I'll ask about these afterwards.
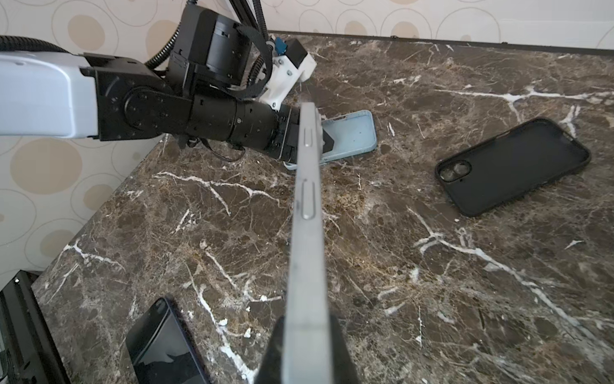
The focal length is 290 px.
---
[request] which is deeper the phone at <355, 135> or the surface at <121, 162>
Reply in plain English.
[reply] The more distant is the surface at <121, 162>.
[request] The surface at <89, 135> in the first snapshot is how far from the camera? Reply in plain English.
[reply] Depth: 22.6 cm.
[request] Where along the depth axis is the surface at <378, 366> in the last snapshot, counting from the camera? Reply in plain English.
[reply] 29.0 cm, roughly.
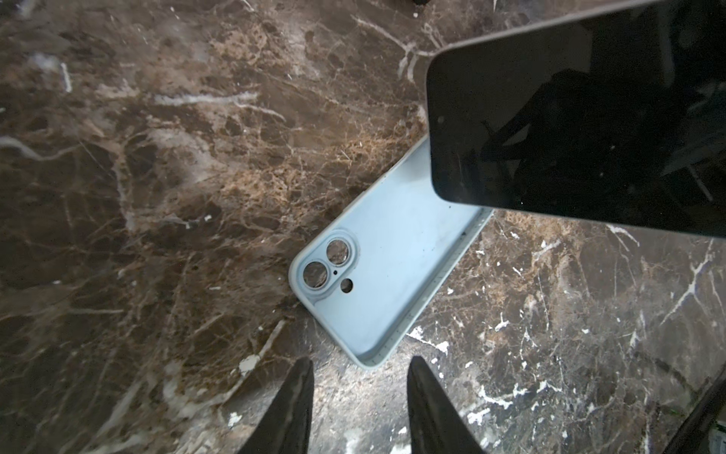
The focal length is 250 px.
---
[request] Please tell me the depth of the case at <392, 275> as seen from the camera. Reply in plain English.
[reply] I'd say 16.1 cm.
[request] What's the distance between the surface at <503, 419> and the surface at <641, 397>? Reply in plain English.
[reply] Straight line: 19.3 cm.
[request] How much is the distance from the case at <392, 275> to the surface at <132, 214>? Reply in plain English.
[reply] Roughly 13.6 cm.
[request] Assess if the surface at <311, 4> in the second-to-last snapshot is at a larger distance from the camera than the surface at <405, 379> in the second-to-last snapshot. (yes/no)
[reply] Yes.
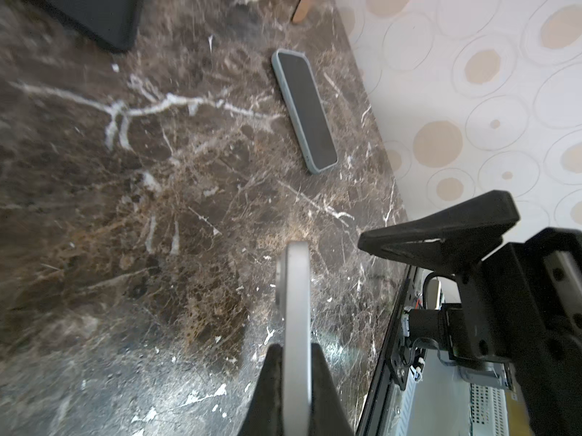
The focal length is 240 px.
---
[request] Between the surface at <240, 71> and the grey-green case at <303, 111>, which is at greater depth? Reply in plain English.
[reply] I'd go with the grey-green case at <303, 111>.
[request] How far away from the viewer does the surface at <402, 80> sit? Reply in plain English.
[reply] I'd say 56.4 cm.
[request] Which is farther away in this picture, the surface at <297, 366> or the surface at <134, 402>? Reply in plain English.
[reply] The surface at <134, 402> is further.
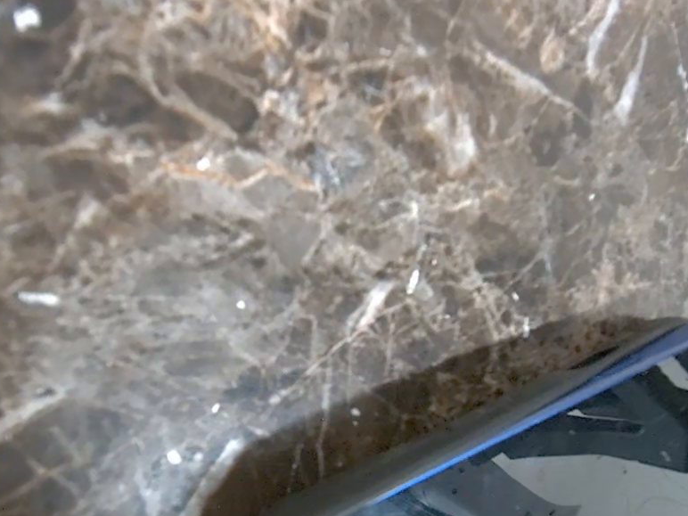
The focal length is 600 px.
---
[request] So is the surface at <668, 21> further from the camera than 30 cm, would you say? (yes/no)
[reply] No.
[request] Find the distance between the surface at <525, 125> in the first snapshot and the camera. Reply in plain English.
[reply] Around 34.6 cm.
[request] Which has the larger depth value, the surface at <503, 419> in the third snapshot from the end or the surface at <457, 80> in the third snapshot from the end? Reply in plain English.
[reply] It's the surface at <503, 419> in the third snapshot from the end.
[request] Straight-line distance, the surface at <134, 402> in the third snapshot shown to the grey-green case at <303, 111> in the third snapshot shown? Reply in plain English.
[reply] Straight line: 30.9 cm.
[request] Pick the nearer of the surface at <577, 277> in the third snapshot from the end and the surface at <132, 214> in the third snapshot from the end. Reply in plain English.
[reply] That would be the surface at <132, 214> in the third snapshot from the end.
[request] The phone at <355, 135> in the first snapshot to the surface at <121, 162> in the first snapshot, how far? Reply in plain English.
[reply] Just about 53.6 cm.
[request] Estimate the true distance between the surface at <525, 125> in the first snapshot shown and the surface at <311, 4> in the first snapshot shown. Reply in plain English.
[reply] 48.3 cm or so.
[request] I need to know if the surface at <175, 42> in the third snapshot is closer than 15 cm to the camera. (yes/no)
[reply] No.
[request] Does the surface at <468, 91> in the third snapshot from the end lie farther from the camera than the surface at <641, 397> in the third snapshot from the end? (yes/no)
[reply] No.
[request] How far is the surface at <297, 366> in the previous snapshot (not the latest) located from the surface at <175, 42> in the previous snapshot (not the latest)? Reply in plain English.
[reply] roughly 24.7 cm
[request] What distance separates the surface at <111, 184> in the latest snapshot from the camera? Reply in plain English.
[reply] That's 8.2 cm.
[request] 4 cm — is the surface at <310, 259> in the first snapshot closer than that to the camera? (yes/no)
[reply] No.
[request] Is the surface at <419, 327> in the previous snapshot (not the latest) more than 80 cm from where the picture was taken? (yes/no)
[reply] No.
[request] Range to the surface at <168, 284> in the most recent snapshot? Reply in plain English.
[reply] 8.6 cm.
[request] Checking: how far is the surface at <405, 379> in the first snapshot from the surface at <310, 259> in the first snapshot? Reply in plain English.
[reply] It's about 25.8 cm.
